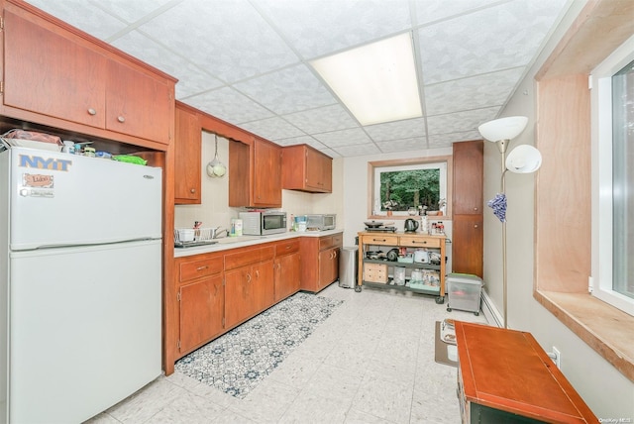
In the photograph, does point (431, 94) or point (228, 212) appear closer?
point (431, 94)

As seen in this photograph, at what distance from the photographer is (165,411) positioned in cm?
149

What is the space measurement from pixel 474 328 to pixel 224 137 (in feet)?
10.3

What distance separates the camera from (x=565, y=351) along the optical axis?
1251 millimetres

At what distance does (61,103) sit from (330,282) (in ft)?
11.7

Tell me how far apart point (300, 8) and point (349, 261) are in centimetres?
336

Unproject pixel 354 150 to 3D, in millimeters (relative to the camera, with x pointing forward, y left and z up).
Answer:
(4098, -627, 1044)

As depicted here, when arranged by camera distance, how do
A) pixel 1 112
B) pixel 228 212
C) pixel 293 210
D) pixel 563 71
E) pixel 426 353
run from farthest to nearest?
pixel 293 210, pixel 228 212, pixel 426 353, pixel 563 71, pixel 1 112

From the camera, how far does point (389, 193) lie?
14.6ft

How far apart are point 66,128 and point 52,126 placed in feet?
0.18

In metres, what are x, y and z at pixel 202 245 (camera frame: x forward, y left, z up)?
(2.36, 1.11, -0.32)

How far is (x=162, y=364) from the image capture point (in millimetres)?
1839

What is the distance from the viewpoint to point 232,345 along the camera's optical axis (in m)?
2.22

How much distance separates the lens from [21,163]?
45.5 inches

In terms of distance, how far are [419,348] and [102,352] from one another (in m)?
2.35

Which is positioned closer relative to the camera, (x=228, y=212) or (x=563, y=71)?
(x=563, y=71)

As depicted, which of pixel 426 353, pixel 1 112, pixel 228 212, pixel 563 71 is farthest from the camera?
pixel 228 212

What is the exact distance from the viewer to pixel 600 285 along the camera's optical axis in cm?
135

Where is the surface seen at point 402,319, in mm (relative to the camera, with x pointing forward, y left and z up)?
(2785, -982, -1232)

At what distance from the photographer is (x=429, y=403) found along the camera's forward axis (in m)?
1.56

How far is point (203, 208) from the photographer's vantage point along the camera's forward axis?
2.89 metres

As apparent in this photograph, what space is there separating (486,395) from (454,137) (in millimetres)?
3284

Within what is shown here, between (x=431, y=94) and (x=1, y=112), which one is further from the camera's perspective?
(x=431, y=94)
